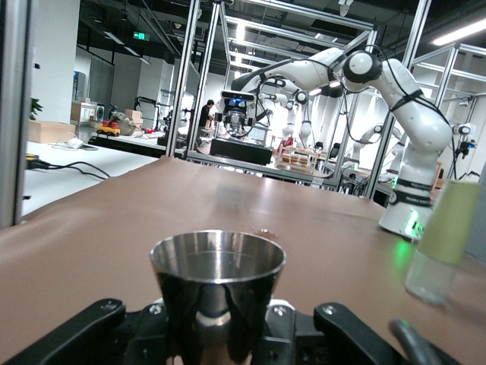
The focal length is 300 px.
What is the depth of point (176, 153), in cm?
224.4
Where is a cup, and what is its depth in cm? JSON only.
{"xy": [233, 280], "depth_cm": 12.6}
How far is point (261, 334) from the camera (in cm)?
13.4
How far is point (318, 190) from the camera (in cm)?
160.4
